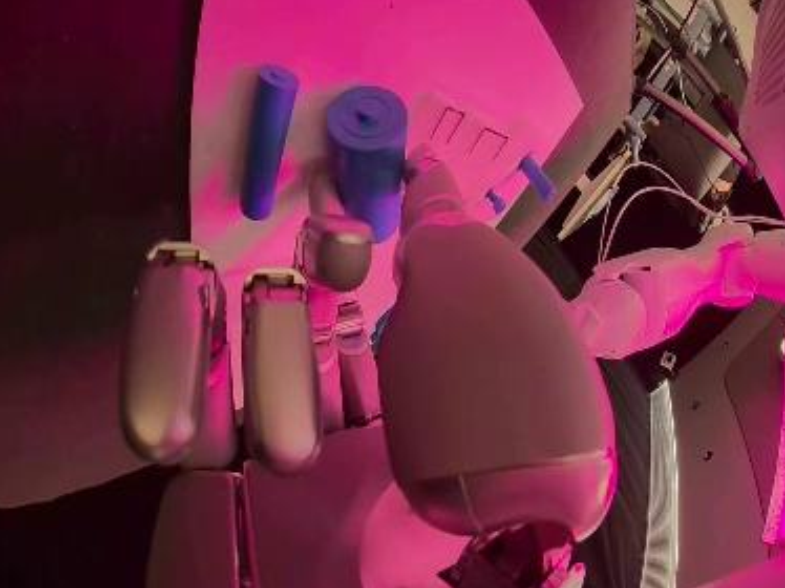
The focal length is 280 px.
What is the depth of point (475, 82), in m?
0.152
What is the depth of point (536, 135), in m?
0.254
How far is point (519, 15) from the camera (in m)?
0.131
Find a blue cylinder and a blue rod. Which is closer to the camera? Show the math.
Blue cylinder: pixel (370, 154), depth ≈ 11.0 cm
Blue rod: pixel (265, 141), depth ≈ 8.9 cm
Depths: 8.9 < 11.0
Answer: blue rod
